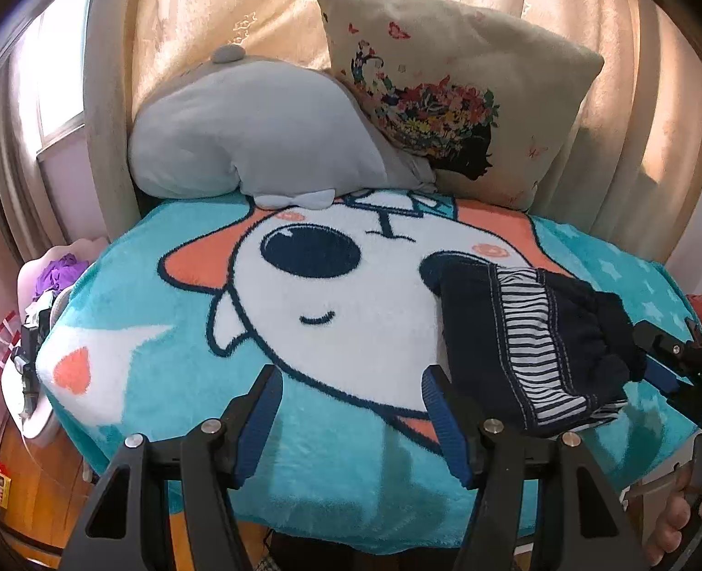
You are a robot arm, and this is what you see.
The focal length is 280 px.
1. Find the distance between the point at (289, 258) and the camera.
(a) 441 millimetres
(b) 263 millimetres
b
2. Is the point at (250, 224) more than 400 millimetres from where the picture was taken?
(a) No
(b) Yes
a
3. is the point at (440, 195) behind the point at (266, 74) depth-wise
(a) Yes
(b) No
a
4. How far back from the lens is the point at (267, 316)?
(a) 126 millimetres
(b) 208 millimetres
b
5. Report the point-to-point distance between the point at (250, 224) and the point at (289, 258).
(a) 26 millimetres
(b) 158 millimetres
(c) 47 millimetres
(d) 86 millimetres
d
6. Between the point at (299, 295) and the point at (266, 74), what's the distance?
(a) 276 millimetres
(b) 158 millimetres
a
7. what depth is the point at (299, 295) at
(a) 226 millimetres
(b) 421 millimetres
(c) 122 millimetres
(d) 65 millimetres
a
